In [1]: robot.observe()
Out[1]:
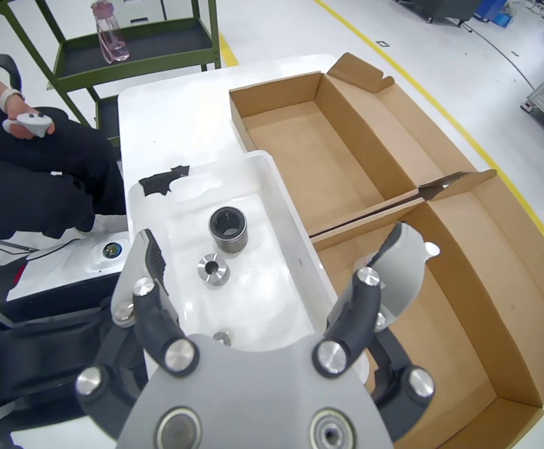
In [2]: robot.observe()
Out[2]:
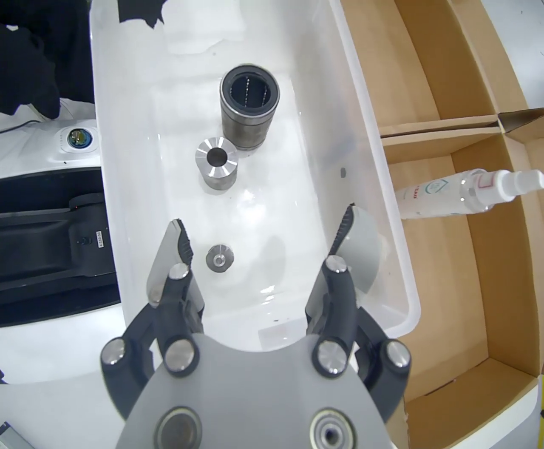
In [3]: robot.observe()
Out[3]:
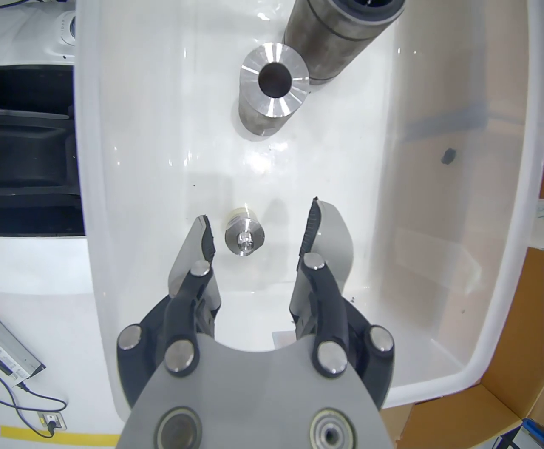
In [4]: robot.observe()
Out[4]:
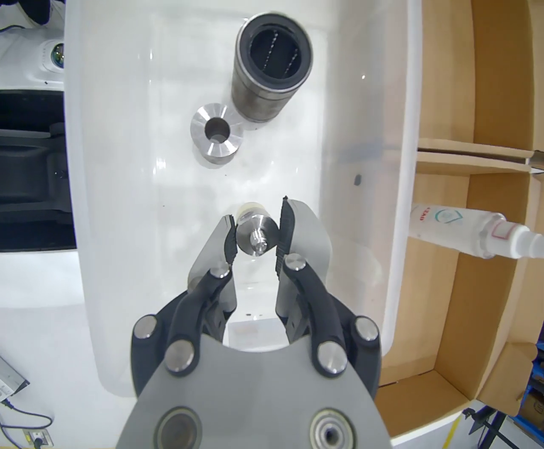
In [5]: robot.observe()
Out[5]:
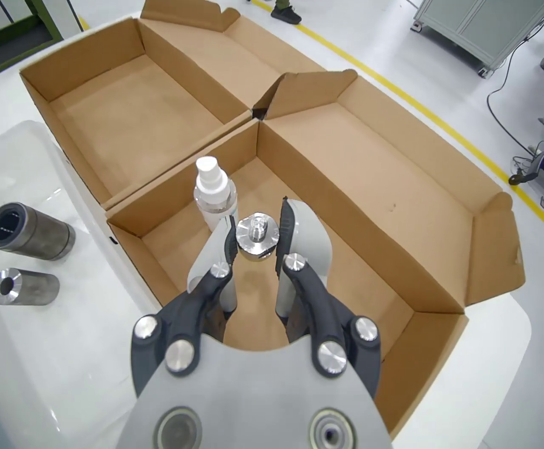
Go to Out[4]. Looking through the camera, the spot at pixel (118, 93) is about 14.3 centimetres away.
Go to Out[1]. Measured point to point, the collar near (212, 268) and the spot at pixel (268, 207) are 13.8 centimetres apart.
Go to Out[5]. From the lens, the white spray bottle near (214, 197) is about 16.7 centimetres away.
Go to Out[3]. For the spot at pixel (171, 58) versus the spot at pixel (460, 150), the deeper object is the spot at pixel (171, 58).
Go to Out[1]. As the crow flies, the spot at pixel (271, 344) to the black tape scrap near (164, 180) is 26.8 centimetres.
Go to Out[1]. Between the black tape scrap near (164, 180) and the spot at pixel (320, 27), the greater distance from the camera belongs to the spot at pixel (320, 27).
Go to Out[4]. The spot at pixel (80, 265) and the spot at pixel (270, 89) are 14.8 centimetres apart.
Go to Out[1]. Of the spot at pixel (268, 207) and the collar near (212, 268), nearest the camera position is the collar near (212, 268).
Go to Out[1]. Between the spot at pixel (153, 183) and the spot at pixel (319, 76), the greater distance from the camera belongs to the spot at pixel (319, 76).
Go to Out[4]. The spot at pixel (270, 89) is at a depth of 12.9 centimetres.
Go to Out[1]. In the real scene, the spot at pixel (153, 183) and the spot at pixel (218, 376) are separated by 26.6 centimetres, point to point.
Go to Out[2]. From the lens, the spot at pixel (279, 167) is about 23.9 centimetres away.
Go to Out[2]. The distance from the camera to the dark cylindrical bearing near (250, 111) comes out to 16.7 centimetres.
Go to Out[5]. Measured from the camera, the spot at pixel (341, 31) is 158.0 centimetres away.
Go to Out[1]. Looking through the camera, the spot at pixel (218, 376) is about 5.3 centimetres away.
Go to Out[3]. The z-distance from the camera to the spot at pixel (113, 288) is 7.5 centimetres.
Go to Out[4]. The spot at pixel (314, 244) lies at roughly 10.1 centimetres from the camera.
